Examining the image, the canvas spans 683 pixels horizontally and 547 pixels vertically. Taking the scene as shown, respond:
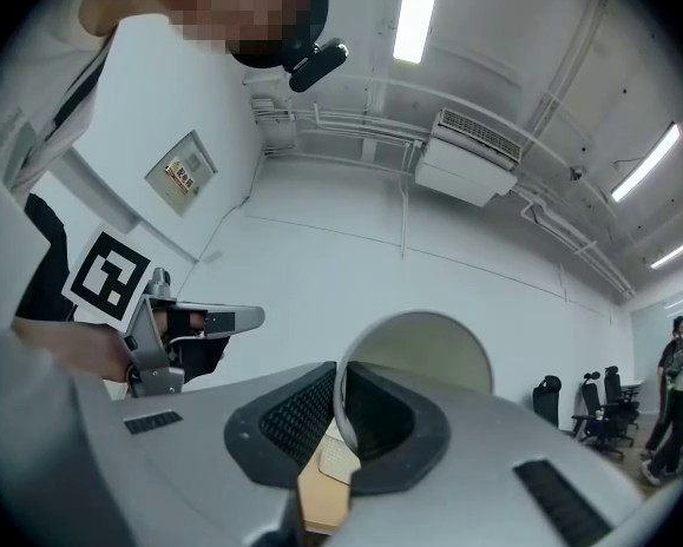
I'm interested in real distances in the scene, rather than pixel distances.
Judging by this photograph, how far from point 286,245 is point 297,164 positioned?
123.3 cm

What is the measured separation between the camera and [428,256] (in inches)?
62.68

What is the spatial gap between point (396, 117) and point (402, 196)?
0.934 metres

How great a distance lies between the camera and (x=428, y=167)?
1.506 m

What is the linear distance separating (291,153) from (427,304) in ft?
7.390

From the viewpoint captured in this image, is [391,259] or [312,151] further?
[312,151]

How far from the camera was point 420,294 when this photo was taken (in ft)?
4.745

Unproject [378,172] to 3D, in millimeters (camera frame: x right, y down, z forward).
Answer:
(452, -1244, 2009)

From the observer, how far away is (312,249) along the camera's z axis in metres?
1.592

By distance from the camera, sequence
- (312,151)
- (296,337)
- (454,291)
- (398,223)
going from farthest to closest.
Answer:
(312,151), (398,223), (454,291), (296,337)

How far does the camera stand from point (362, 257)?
1569 mm

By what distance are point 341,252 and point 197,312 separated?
4.776 ft

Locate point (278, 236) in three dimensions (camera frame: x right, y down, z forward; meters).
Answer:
(-0.602, -0.361, 1.642)

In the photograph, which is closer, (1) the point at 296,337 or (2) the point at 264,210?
(1) the point at 296,337

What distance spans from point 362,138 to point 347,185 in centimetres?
54.9

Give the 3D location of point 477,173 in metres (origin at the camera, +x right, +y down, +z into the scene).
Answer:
(1.314, -0.972, 1.358)

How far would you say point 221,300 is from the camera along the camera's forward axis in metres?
1.390

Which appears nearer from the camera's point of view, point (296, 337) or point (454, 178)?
point (296, 337)

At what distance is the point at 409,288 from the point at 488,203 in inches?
72.29

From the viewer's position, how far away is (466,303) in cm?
141.8

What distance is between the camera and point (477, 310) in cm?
139.3

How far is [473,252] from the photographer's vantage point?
1.624 m

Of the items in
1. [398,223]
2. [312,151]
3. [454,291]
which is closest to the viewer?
[454,291]
